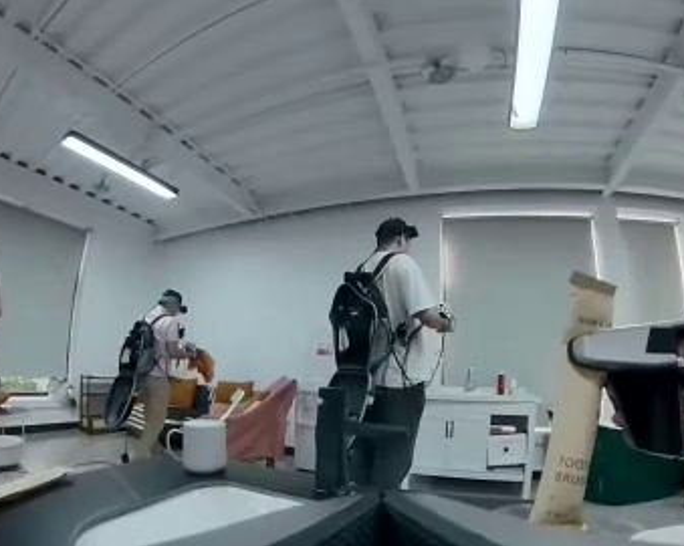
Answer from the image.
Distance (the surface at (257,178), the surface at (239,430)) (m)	2.66
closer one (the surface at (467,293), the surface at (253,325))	surface at (467,293)
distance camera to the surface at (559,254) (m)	2.69
